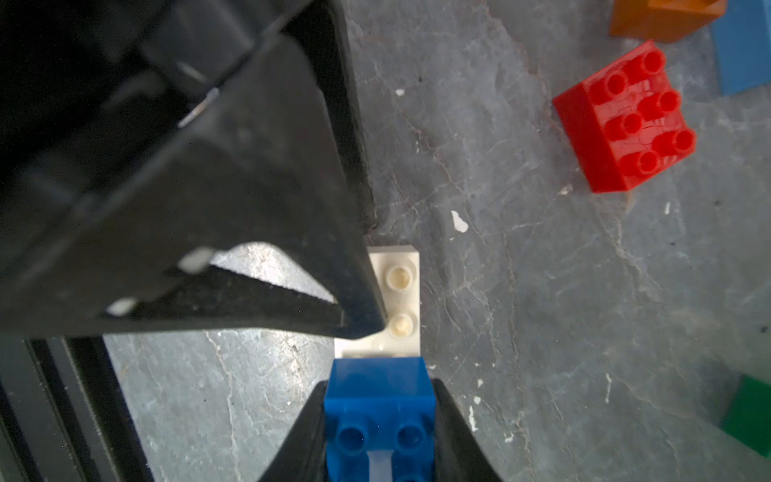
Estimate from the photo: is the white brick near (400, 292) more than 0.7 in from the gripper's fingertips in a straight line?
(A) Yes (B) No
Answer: A
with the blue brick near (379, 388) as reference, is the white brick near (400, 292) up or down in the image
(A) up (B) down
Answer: A
